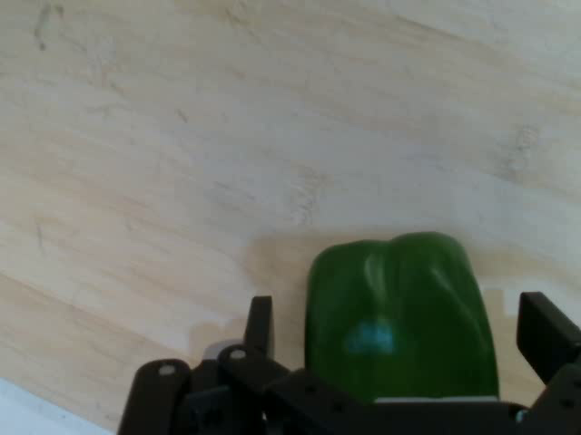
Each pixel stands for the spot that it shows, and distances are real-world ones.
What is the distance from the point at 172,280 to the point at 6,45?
137mm

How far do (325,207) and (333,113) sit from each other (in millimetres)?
41

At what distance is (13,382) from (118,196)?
0.339 feet

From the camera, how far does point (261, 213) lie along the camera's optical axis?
0.24 metres

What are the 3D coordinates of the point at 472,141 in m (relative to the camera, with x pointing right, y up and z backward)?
(0.073, 0.030, -0.222)

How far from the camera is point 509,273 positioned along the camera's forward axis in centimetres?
21.9

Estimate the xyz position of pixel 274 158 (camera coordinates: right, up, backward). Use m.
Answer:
(-0.007, 0.026, -0.239)

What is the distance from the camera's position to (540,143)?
0.22 metres

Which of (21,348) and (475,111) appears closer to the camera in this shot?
(475,111)

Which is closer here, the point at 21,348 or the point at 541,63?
the point at 541,63

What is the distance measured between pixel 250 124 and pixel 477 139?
0.10m

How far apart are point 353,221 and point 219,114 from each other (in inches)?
3.00

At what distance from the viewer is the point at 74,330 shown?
255 millimetres

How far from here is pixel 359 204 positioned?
9.09 inches

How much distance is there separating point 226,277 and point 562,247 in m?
0.14

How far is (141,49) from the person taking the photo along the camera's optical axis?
25.0 centimetres

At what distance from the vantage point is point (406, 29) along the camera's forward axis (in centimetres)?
23.2

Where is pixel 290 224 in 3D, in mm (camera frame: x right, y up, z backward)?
(0, -3, -236)

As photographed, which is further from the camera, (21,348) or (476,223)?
(21,348)

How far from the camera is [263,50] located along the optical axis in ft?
0.80

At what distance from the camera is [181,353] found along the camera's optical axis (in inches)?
9.69
